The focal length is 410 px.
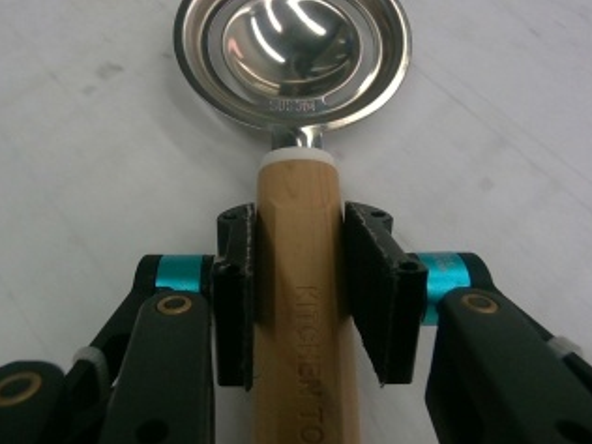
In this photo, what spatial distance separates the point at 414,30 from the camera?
0.485ft

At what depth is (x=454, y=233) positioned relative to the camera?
124mm

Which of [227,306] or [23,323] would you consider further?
[23,323]

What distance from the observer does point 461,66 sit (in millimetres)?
144

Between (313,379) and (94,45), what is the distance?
5.18 inches

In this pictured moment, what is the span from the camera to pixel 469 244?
0.12 m

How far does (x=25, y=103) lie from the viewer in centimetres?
12.7

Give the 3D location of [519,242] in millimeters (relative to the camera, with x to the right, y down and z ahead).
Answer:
(65, 6, 125)

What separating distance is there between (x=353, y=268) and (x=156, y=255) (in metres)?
0.04

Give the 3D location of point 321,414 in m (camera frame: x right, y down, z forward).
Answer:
(0.005, 0.037, 0.078)

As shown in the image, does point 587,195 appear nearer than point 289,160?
No

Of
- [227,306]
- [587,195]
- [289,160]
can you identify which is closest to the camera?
[227,306]

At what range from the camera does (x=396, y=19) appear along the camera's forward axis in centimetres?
12.8

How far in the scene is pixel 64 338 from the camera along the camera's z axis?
10.1cm

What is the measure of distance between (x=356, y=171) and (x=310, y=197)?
0.04m

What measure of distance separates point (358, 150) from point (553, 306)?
70 millimetres

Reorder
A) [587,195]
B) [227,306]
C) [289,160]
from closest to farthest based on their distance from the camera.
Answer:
[227,306], [289,160], [587,195]

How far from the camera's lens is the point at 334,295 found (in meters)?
0.09

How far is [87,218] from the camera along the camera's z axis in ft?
0.38

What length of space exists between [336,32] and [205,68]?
0.04m

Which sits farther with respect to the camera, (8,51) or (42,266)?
(8,51)

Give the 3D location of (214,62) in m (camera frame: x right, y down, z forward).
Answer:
(-0.025, -0.048, 0.121)

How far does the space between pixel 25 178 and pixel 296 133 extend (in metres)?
0.09
